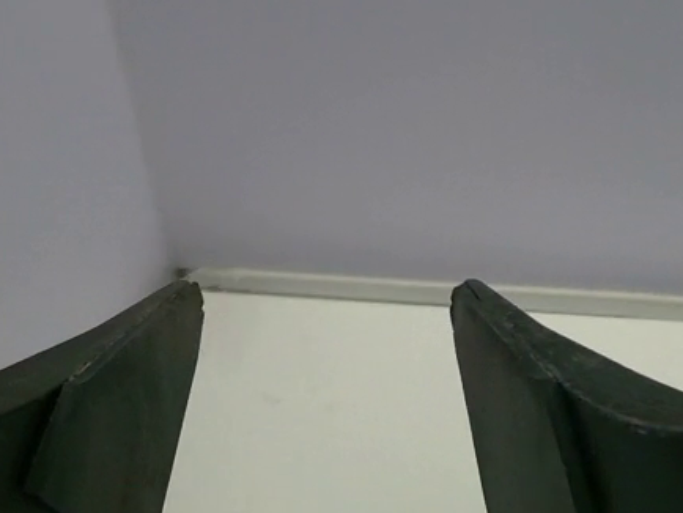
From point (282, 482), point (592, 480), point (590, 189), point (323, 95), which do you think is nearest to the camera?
point (592, 480)

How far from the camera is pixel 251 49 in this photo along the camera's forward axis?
1.760 ft

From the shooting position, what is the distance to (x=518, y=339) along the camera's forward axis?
4.02 inches

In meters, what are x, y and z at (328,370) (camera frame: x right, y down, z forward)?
(-0.013, 0.112, 0.615)

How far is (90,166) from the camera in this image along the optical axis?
0.56m

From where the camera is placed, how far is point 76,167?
0.53 m

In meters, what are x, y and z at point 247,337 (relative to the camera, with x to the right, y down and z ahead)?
(-0.097, 0.083, 0.645)

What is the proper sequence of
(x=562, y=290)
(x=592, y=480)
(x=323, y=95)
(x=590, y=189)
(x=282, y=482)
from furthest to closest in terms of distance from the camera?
(x=562, y=290) > (x=590, y=189) > (x=323, y=95) > (x=282, y=482) > (x=592, y=480)

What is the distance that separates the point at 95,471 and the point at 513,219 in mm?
603

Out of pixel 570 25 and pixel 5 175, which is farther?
pixel 570 25

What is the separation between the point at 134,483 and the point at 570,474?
2.92 inches

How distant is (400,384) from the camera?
60.3cm

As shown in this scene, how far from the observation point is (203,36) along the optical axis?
53.1 centimetres

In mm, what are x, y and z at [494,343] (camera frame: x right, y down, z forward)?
(28, 16, 112)

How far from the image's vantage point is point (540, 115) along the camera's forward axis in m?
0.56

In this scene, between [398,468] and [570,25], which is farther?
[398,468]

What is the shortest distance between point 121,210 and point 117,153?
62 mm

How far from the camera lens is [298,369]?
0.62 metres

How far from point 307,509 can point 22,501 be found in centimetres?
47.2

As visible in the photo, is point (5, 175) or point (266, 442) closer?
point (5, 175)

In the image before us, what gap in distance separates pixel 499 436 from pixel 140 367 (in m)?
0.07

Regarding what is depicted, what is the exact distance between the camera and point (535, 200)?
63.2 cm
